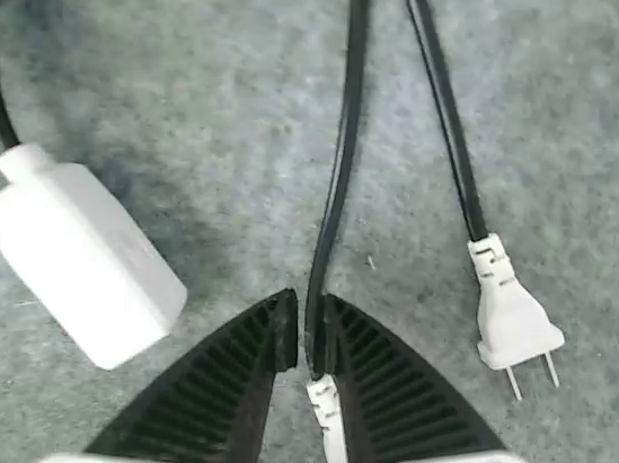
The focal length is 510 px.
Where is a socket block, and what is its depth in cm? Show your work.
Pixel: (85, 273)
Endpoints: (32, 290), (125, 209)
Size in the image = sqrt((125 - 32)**2 + (290 - 209)**2) = 123 px
Real size ~ 3.1 cm
Distance from the camera = focal length * real size / size in the image = 510 * 3.1 / 123 = 12.9 cm
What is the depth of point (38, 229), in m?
0.120
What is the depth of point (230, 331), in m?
0.112
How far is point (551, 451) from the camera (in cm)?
18.0
